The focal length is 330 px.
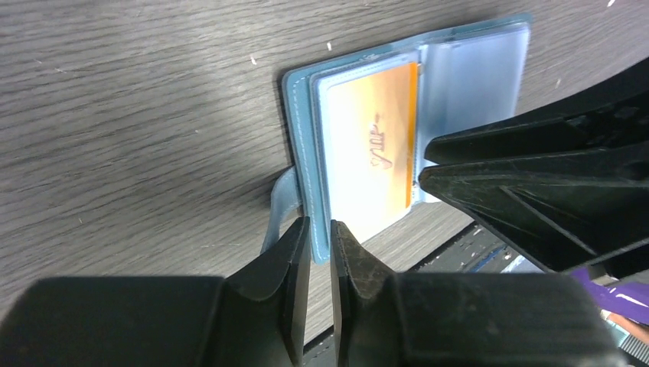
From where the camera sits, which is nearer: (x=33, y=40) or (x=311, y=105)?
(x=33, y=40)

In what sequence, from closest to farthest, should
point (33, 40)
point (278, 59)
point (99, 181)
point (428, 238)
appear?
point (33, 40)
point (99, 181)
point (278, 59)
point (428, 238)

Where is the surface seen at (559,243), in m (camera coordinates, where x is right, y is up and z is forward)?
(0.112, -0.028, 0.155)

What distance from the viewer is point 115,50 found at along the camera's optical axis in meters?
0.095

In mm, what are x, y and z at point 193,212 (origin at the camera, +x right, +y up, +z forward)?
(-52, -11, 129)

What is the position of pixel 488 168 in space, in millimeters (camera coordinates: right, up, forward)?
(73, 7, 145)

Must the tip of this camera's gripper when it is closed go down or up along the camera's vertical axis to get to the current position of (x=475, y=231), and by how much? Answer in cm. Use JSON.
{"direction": "down", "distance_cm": 2.4}

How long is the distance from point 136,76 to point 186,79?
1.5cm

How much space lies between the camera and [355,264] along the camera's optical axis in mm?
90

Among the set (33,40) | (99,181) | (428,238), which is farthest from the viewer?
(428,238)

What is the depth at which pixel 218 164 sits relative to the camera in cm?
12.8

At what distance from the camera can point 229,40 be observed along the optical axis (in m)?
0.113

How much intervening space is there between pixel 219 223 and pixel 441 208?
172 millimetres

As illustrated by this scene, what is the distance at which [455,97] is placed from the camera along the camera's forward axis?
0.177 m

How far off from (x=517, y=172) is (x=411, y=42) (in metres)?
0.078

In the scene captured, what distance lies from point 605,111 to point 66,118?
7.89 inches

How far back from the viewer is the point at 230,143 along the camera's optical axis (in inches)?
5.01

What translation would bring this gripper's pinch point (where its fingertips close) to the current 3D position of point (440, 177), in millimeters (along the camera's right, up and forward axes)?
(58, 22, 7)

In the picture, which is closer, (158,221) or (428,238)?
(158,221)

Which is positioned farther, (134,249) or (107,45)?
(134,249)

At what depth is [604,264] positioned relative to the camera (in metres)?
0.148

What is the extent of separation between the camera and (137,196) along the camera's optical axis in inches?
4.50

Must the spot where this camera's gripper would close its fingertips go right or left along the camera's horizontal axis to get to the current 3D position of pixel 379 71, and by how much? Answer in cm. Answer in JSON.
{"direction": "right", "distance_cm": 2.8}

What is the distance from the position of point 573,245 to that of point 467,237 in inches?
5.87

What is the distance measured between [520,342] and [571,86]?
364 millimetres

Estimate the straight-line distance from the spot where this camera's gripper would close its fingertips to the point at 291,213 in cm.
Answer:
1.6

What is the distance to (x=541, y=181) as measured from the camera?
0.134 meters
